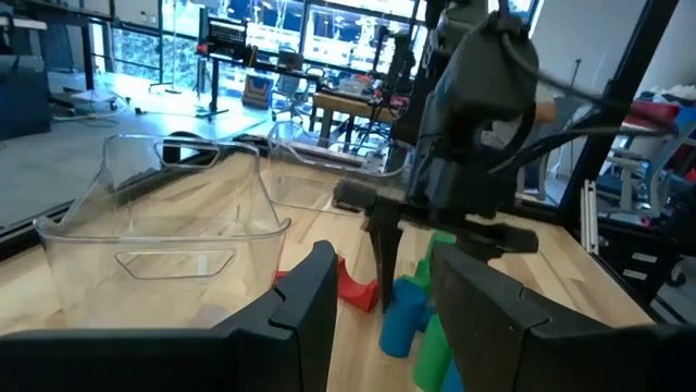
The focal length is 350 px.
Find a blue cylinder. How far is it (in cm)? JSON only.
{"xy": [409, 298], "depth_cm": 30.4}
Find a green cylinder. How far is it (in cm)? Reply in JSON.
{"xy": [436, 353], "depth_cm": 26.8}
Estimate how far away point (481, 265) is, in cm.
8.7
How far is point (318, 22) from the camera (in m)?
3.25
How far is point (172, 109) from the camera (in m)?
3.62
